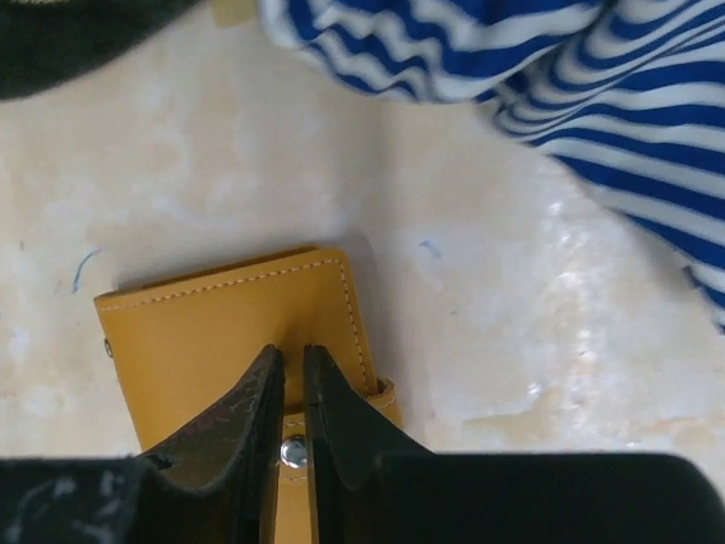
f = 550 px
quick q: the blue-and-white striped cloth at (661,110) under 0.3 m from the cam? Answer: yes
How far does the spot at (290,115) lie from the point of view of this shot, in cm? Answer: approximately 15.1 cm
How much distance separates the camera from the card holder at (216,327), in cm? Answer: approximately 15.4 cm
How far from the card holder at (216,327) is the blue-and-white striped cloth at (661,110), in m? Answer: approximately 0.120 m
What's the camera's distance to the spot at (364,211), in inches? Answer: approximately 6.1 in
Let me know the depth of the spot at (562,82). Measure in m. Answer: approximately 0.103 m
